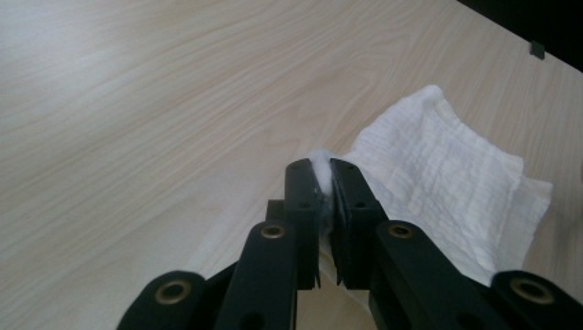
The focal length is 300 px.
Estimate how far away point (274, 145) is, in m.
0.221
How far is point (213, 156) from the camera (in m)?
0.203
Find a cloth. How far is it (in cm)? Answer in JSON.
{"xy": [450, 186], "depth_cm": 23.7}
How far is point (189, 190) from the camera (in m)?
0.185
